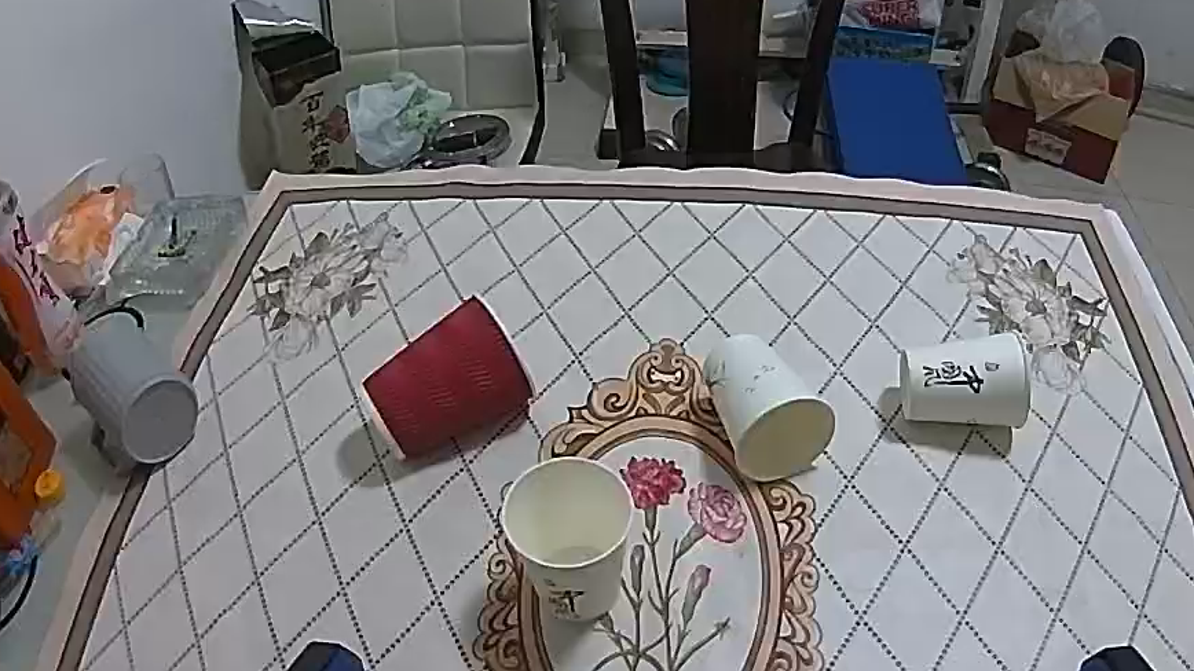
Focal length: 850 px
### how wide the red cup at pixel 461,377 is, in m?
0.104 m

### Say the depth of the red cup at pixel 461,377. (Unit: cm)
55.8 cm

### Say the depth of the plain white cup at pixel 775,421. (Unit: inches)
21.7 in

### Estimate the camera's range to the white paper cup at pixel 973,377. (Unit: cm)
58.8 cm

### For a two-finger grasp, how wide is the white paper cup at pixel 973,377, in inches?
2.4 in

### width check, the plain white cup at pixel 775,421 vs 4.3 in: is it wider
Nope

